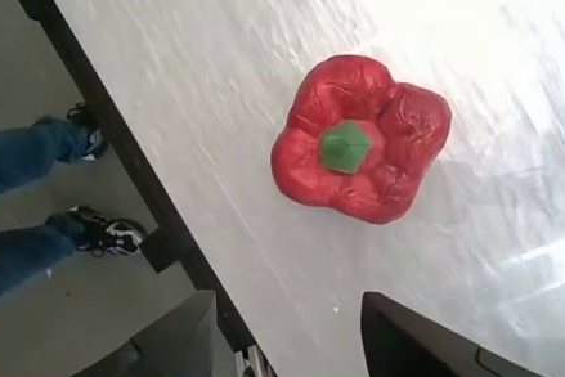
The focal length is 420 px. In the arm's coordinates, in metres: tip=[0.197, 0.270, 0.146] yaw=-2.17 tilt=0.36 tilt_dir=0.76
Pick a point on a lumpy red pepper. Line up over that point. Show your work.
Lumpy red pepper: at (361, 140)
Going straight down, the gripper lands at: (358, 199)
Offset right in the image ~ 0.006 m
Offset up in the image ~ 0.037 m
Image right, in the arm's axes = (cos(yaw), sin(yaw)) = (cos(-2.17), sin(-2.17)) = (-0.564, -0.826)
Image up, in the arm's axes = (-sin(yaw), cos(yaw)) = (0.826, -0.564)
Move = offset right * image right + offset up * image up = 0.006 * (-0.564, -0.826) + 0.037 * (0.826, -0.564) = (0.027, -0.026) m
Goal = tip + move = (0.197, 0.270) + (0.027, -0.026) = (0.224, 0.244) m
Length of the move = sqrt(0.027**2 + (-0.026)**2) = 0.037 m
Already lined up (within 0.02 m)? 0.037 >= 0.02, so no
